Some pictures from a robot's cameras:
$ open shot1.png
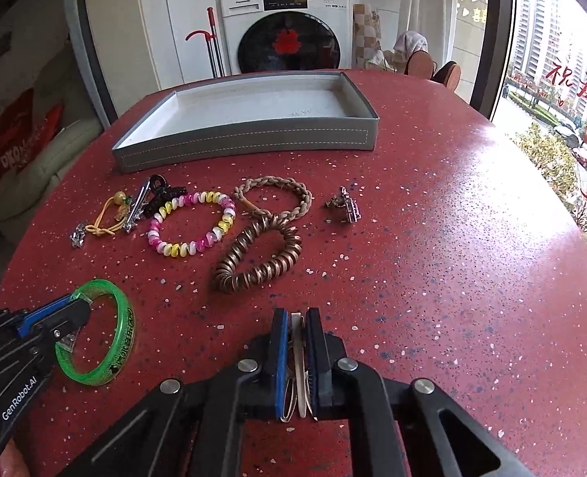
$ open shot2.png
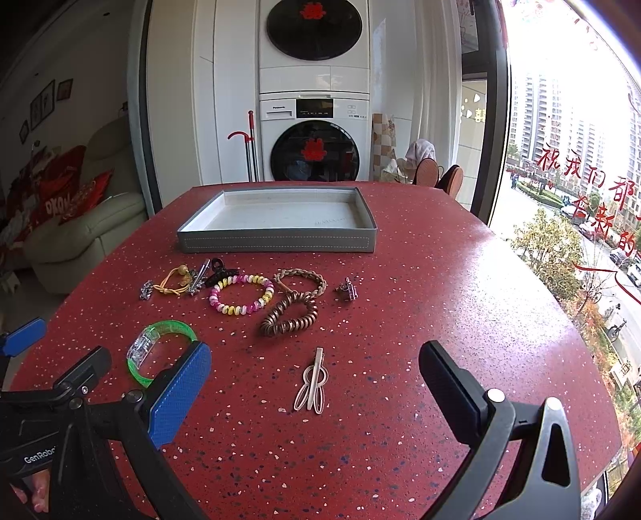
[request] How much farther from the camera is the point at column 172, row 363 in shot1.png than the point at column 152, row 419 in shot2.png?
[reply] 6.3 centimeters
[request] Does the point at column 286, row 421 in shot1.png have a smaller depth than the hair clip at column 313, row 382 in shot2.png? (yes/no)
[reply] Yes
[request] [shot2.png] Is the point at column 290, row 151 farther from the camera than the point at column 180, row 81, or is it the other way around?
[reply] The point at column 290, row 151
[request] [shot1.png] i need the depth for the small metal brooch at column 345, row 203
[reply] 16.8 centimeters
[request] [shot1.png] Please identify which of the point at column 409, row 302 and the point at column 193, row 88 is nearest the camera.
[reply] The point at column 409, row 302
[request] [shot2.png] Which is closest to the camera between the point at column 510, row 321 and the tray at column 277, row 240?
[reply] The point at column 510, row 321
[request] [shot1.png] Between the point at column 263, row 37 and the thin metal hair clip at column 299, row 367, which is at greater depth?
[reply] The point at column 263, row 37
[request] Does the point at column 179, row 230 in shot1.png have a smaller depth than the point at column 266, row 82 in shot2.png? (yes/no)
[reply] Yes
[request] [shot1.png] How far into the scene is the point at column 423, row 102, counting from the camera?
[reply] 35.3 centimeters
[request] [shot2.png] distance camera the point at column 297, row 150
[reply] 123.6 centimeters
